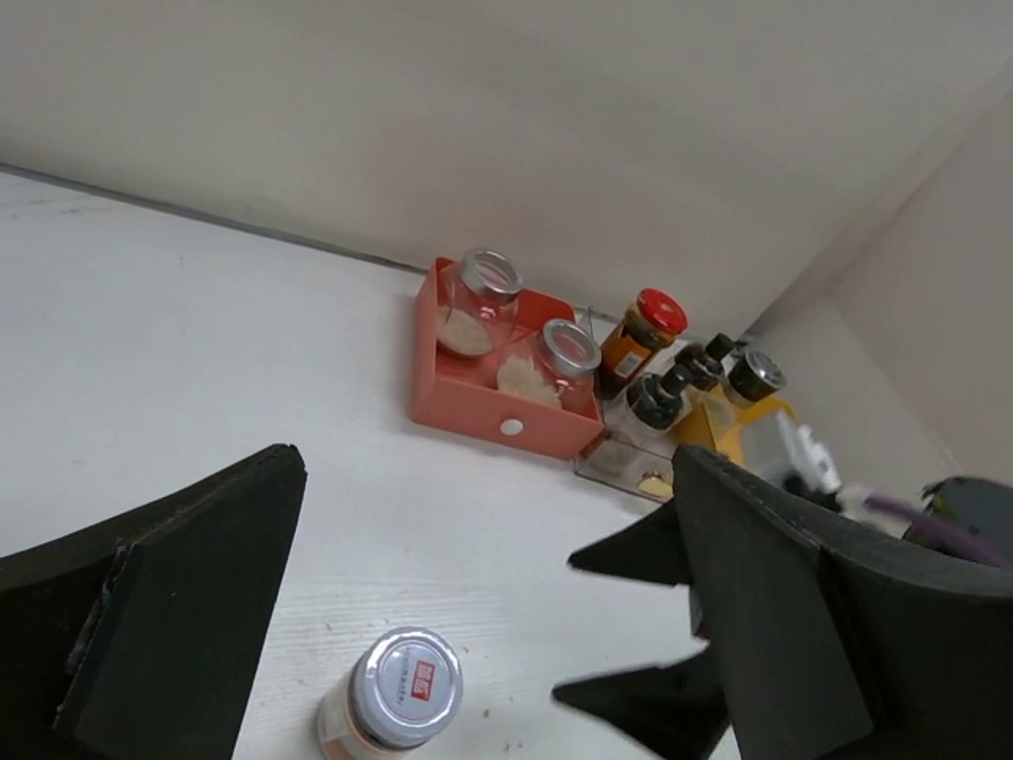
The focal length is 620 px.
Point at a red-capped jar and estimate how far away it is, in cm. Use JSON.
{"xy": [652, 323], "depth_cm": 67.5}
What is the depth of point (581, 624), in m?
0.54
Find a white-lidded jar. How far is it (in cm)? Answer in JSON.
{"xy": [396, 700], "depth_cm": 33.3}
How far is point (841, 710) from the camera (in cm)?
7.7
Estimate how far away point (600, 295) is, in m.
0.90
